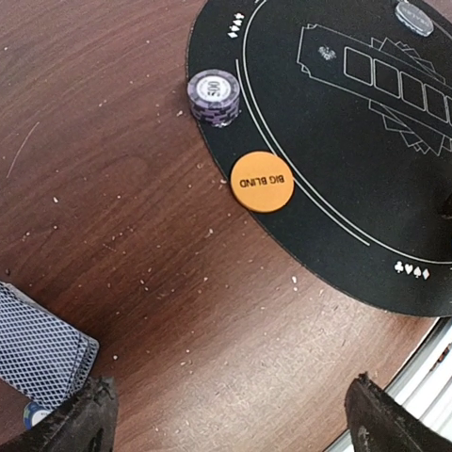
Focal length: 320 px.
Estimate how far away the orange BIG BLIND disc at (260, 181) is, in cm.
24.1
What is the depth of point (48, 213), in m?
0.216
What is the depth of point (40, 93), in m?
0.234
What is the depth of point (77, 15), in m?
0.256
